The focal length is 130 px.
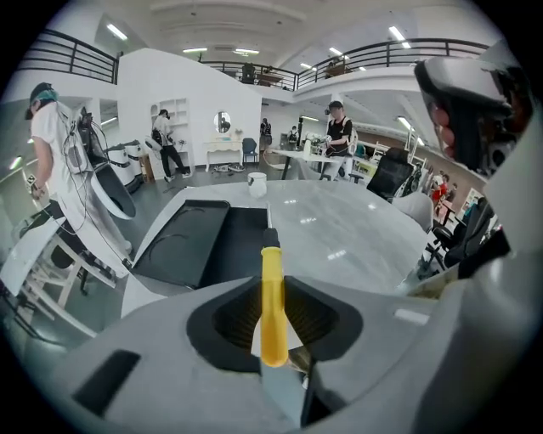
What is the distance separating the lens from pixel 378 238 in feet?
1.228

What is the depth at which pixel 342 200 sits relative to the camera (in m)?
0.584

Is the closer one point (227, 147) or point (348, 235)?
point (348, 235)

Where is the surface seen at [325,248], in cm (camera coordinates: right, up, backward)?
(15.0, -8.8, -33.5)

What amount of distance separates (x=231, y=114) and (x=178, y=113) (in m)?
1.339

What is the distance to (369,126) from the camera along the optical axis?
6.887ft

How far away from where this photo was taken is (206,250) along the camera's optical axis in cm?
22.9

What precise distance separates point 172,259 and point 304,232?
342mm

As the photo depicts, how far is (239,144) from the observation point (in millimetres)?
3025

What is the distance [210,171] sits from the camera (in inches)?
119.01

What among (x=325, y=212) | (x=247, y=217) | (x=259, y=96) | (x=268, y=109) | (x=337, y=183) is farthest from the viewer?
(x=268, y=109)

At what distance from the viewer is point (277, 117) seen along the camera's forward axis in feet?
16.705

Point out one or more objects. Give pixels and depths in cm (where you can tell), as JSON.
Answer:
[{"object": "black container", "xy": [240, 243]}, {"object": "white cup", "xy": [257, 183], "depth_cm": 48.4}, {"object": "yellow-handled screwdriver", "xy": [272, 301]}]

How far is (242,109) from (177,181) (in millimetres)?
2491

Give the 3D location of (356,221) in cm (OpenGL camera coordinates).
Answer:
(33.3, -1.8, -45.0)

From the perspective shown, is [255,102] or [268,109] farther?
[268,109]

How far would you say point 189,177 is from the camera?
2.688 m

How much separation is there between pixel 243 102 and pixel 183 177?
8.222 ft
